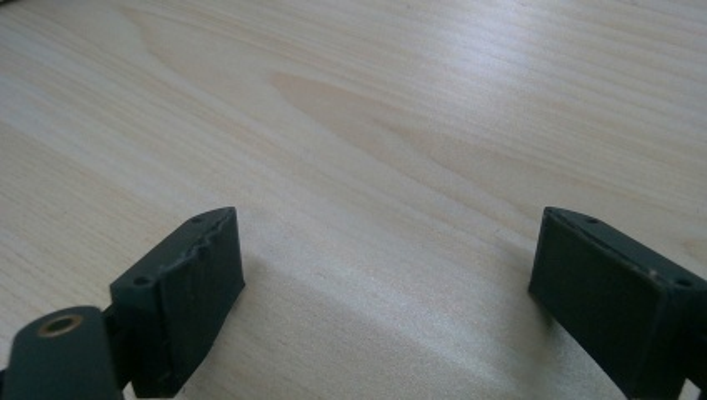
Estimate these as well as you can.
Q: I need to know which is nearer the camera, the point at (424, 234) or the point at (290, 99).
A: The point at (424, 234)
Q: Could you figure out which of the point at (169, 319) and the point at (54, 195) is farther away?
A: The point at (54, 195)
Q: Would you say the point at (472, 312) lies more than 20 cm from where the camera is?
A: No
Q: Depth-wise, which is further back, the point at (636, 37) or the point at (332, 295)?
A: The point at (636, 37)
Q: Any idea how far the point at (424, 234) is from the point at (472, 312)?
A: Approx. 2.6 cm
